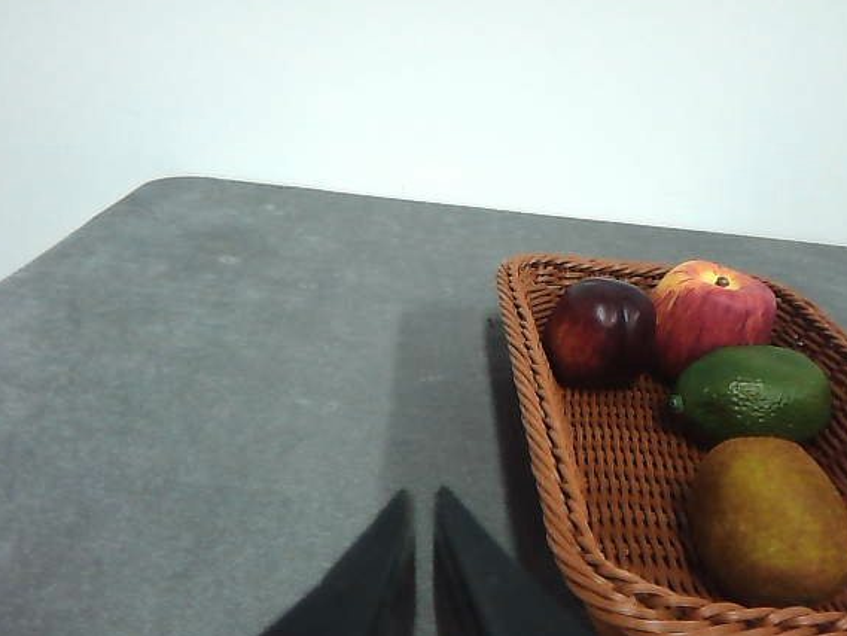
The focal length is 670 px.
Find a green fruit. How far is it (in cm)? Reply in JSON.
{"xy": [752, 390], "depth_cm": 33.5}
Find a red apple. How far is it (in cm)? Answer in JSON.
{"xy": [712, 309], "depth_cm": 37.8}
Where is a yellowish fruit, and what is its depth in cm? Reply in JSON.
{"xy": [771, 519], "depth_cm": 26.0}
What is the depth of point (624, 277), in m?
0.448
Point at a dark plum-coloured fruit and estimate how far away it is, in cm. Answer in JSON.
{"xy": [602, 331], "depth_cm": 37.5}
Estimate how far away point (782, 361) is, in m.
0.347
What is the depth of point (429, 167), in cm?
70.9
